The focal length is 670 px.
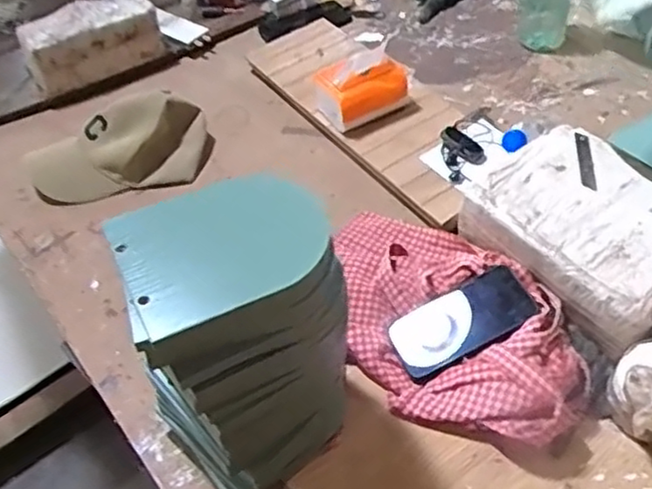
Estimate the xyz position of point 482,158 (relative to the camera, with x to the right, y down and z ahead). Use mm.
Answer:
(222, -123, 961)

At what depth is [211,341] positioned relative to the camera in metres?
0.513

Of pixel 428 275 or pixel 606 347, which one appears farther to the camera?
pixel 428 275

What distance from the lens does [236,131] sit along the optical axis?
1199 mm

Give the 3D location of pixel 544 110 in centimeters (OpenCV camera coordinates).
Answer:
(35.1, -21.6, 108.5)

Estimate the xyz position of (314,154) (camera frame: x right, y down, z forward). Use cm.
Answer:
(-1.9, -14.3, 107.8)

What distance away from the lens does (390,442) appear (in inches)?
28.47

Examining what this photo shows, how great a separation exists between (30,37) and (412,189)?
669mm

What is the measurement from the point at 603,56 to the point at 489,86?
0.204 meters

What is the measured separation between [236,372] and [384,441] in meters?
0.248

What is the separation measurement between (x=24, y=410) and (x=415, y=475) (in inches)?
52.92

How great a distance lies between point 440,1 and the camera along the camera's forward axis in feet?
4.305

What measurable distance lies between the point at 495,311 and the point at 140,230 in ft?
1.346

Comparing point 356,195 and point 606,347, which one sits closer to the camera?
point 606,347

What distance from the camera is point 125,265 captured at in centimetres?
54.8

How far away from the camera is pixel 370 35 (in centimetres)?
131.9

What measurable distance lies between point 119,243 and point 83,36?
728mm

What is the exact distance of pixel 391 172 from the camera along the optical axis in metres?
0.996

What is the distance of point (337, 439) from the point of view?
72.8 centimetres

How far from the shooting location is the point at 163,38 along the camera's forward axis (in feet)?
4.250

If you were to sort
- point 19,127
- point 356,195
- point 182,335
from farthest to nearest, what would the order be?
point 19,127 > point 356,195 > point 182,335

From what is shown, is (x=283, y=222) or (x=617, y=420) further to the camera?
(x=617, y=420)

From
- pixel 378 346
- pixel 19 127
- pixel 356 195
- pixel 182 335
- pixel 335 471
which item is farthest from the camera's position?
pixel 19 127
